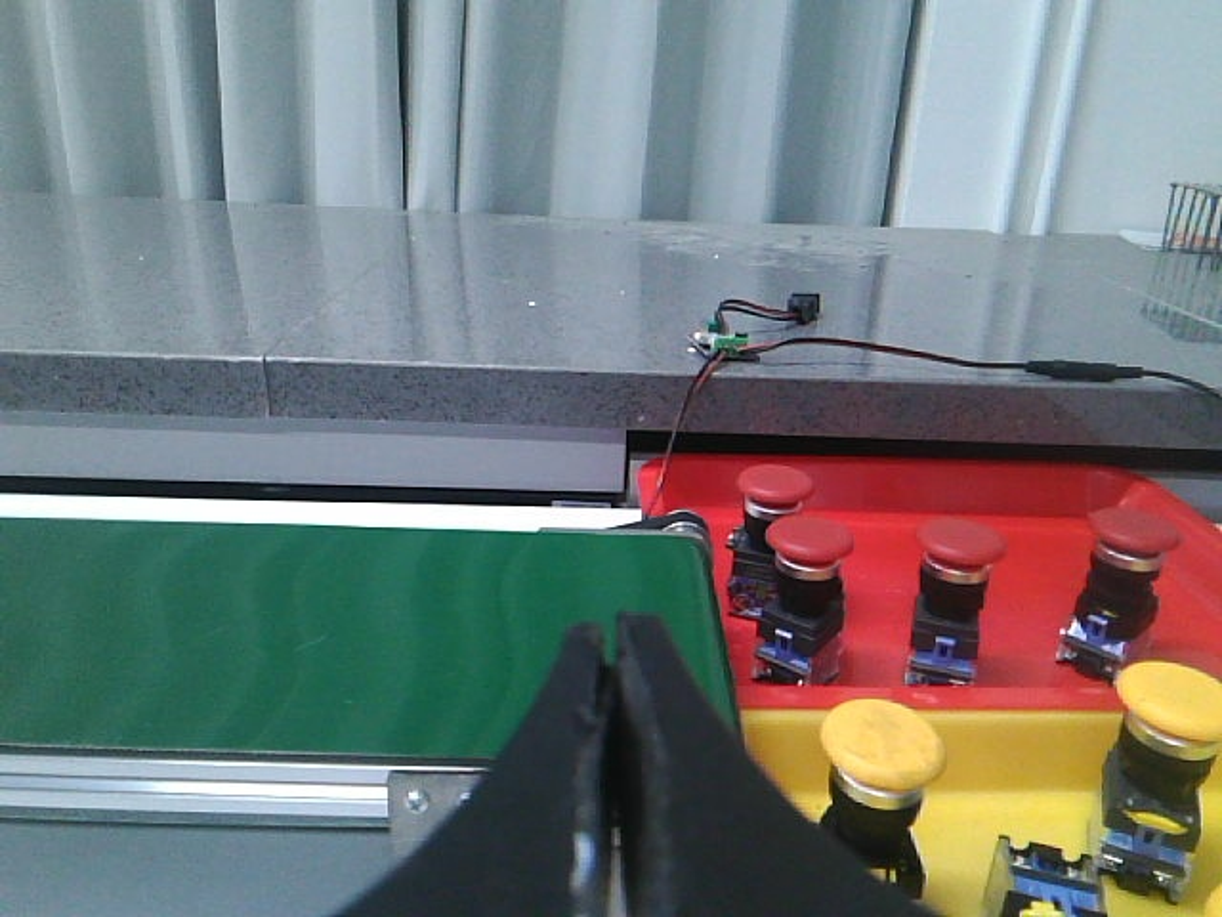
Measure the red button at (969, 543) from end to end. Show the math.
Physical size: about 3.6 cm
Edges: (921, 543), (1005, 543)
Apparent size = 1005 - 921 = 84 px
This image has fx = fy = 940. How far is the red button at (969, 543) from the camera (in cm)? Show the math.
Depth = focal length * physical size / apparent size = 940 * 3.6 / 84 = 40.3 cm
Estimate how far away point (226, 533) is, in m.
0.415
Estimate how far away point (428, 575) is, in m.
0.389
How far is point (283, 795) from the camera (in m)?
0.291
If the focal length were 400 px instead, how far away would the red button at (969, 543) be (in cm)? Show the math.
Depth = focal length * physical size / apparent size = 400 * 3.6 / 84 = 17.1 cm
